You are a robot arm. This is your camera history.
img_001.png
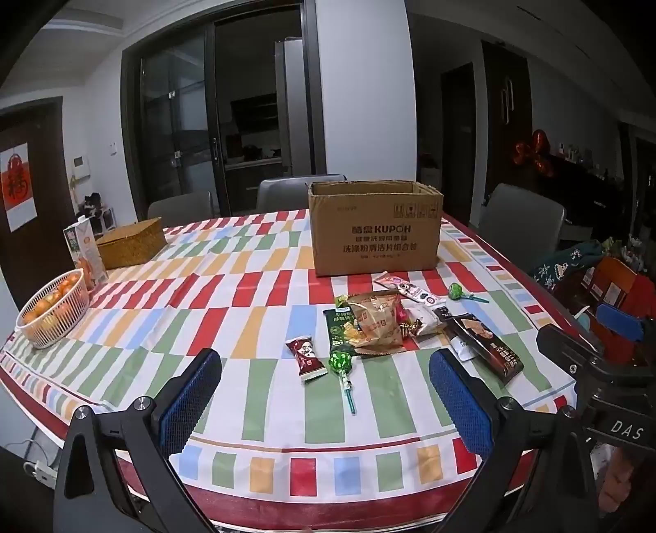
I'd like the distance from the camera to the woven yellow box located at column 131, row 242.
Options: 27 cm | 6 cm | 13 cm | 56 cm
56 cm
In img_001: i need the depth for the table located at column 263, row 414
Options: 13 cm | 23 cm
23 cm
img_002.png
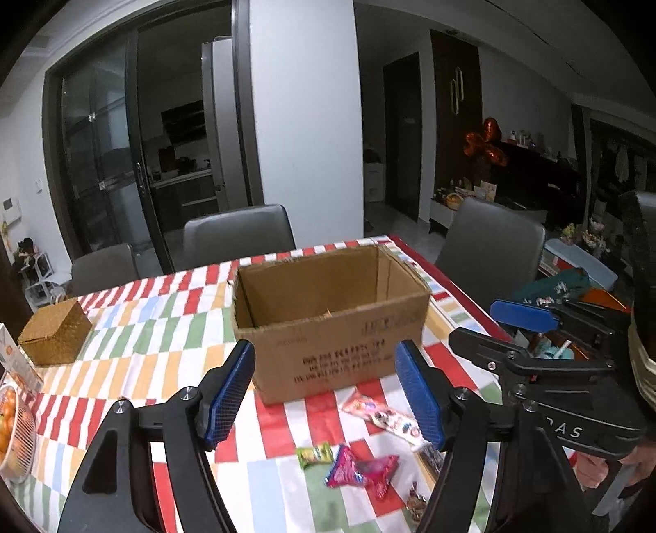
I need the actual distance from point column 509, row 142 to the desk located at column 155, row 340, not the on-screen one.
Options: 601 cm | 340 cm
340 cm
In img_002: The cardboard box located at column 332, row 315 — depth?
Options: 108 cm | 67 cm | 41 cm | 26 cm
26 cm
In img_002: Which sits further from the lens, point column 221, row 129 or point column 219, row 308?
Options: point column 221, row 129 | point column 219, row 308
point column 221, row 129
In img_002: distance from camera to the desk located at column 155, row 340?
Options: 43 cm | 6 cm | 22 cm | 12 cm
43 cm
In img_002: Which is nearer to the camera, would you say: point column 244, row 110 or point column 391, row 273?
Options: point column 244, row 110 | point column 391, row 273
point column 391, row 273
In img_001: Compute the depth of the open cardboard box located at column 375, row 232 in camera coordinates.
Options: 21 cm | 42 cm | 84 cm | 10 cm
42 cm
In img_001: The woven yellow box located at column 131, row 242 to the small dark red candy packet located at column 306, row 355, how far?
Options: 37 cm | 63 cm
63 cm
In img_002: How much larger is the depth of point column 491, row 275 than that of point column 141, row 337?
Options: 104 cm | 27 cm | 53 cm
27 cm
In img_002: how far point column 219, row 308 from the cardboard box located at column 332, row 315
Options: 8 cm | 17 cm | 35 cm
35 cm
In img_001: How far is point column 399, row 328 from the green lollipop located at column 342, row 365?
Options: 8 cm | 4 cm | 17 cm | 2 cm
8 cm
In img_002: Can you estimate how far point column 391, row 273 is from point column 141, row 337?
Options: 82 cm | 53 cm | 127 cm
53 cm
